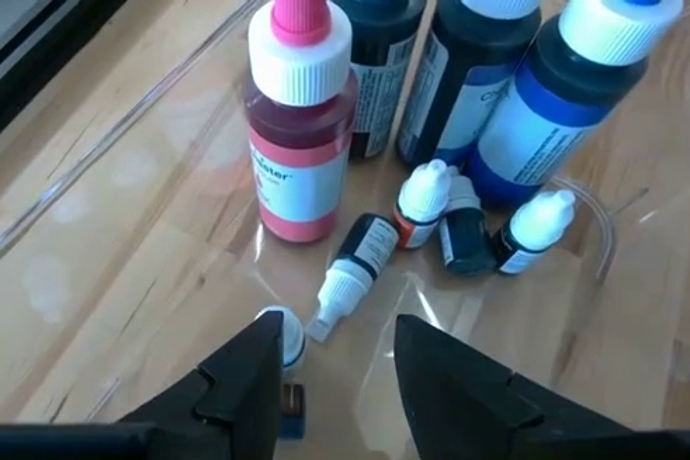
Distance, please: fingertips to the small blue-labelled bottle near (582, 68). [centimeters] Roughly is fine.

Approximately 10 cm.

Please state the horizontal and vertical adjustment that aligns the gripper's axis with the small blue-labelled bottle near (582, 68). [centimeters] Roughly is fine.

Move the gripper 7 cm right and 6 cm up.

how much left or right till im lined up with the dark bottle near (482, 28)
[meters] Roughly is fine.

0.04 m right, more or less.

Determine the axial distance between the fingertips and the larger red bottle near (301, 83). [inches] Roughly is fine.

Around 1 in forward.

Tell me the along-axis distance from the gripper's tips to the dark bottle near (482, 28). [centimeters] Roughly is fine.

6 cm in the pointing direction.

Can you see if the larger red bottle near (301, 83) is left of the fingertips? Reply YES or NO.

YES

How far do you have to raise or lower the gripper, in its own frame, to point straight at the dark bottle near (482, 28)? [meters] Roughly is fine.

In the gripper frame, the vertical correction needed to align with the dark bottle near (482, 28) is 0.07 m up.

